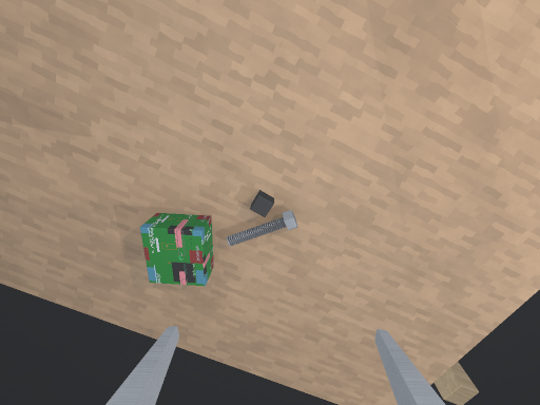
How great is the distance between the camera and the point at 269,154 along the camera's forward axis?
0.318 m

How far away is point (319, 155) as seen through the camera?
316 mm

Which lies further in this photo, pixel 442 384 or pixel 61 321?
pixel 61 321

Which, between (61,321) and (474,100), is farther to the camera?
(61,321)

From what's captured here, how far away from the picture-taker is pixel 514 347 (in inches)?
61.60

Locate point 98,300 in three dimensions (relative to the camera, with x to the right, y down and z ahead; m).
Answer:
(-0.301, 0.171, 0.422)

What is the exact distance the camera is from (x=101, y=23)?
0.272m

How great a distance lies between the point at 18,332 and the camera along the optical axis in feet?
5.609

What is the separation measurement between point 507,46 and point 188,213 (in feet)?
1.424

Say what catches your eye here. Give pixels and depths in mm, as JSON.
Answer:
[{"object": "block", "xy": [262, 204], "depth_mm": 318}, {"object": "box", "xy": [178, 248], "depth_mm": 320}, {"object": "bolt", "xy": [264, 229], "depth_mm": 337}]

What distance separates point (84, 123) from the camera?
0.313 m

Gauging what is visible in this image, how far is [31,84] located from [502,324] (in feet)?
7.556

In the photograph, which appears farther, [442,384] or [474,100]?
[442,384]

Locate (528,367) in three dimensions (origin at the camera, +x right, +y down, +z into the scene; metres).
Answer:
(1.746, 1.113, 1.624)

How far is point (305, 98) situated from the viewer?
292 millimetres

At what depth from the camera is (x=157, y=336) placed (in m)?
0.449

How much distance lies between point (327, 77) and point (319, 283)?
0.297 metres

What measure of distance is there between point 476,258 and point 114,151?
1.781 ft
